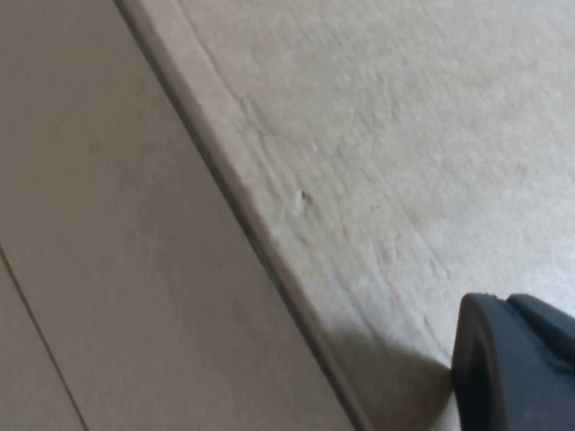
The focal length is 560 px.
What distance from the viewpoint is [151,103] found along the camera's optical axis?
0.432 ft

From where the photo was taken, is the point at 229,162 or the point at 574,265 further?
the point at 574,265

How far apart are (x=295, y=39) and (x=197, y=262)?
0.072 m

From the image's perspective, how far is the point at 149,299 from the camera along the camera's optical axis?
0.154 m

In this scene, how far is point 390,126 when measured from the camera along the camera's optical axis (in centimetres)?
16.9

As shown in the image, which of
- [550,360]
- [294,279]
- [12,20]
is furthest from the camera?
[12,20]

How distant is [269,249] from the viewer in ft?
0.392

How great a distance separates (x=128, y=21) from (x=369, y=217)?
0.074m

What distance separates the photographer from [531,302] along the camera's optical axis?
0.363 feet

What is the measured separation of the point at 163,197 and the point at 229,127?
25 mm

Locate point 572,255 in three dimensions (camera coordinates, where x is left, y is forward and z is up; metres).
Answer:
(-0.099, 0.198, -0.014)

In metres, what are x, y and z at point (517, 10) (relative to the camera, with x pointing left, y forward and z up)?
(-0.114, 0.283, 0.101)

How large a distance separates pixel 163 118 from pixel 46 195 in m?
0.074

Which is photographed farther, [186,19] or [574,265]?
[574,265]

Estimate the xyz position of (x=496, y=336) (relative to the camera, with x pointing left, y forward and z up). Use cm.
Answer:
(-3.3, 9.1, -1.9)

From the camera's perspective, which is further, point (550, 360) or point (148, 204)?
point (148, 204)

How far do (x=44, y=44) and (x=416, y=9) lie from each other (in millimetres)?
136

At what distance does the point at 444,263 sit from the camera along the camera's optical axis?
15.2 cm

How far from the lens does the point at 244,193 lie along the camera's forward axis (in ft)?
0.402

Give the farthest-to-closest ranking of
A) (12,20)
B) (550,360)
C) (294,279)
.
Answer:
1. (12,20)
2. (294,279)
3. (550,360)

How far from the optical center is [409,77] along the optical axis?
190mm

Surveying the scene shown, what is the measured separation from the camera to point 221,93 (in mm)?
133

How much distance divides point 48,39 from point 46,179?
0.151ft
